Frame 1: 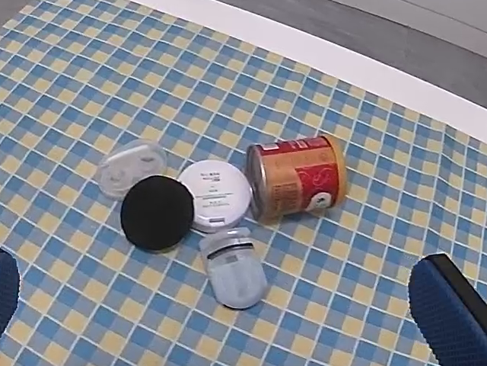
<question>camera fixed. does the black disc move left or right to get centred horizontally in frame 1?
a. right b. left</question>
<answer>a.</answer>
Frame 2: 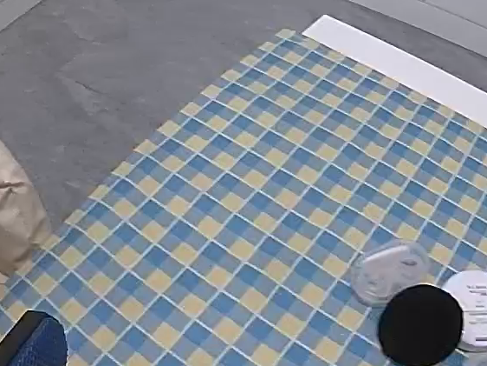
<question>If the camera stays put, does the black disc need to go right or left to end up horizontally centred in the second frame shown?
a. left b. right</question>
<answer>a.</answer>
